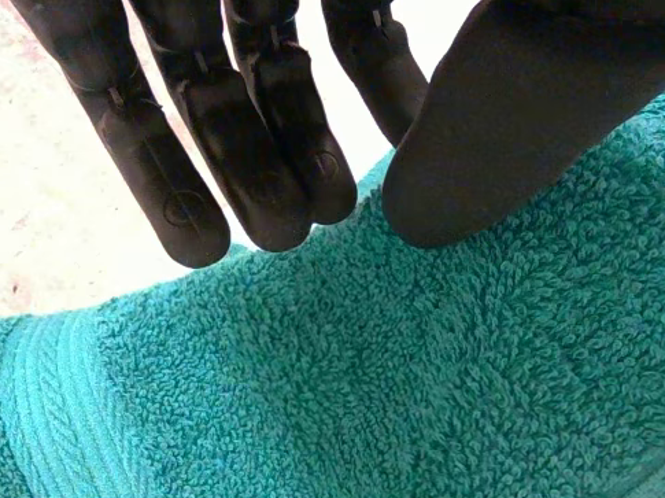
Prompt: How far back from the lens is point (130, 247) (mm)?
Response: 609 millimeters

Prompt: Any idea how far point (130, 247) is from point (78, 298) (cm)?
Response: 8 centimeters

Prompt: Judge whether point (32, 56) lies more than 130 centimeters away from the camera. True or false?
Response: false

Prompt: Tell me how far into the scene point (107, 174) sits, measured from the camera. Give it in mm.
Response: 592 millimeters

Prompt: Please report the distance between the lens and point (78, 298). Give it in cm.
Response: 59 centimeters

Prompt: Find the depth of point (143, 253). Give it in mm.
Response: 617 millimeters

